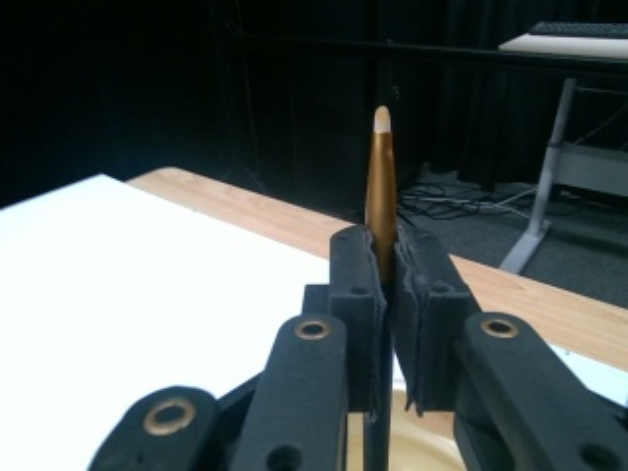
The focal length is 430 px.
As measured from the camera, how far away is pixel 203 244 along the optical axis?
437 mm

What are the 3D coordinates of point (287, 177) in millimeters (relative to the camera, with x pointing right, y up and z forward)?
(-99, 225, 1669)

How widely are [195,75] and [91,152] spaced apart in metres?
0.420

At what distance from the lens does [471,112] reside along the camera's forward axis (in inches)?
72.96

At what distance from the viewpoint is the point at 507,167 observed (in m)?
1.896

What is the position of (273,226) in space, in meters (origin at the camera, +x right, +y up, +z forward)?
(-0.045, 0.010, 0.497)

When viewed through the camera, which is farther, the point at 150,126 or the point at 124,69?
the point at 150,126

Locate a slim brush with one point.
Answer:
[381,185]

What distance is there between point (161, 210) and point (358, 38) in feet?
3.614

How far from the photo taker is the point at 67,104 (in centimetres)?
116.6

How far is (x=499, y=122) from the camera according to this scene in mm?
1811

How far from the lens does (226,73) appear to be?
55.06 inches

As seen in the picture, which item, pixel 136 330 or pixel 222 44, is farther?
pixel 222 44

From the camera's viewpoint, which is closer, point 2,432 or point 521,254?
point 2,432

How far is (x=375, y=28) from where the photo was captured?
1356mm

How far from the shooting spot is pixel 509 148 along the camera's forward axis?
184.9cm

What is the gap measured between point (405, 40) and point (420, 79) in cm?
24.4

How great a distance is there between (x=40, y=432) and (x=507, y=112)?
1.918 m
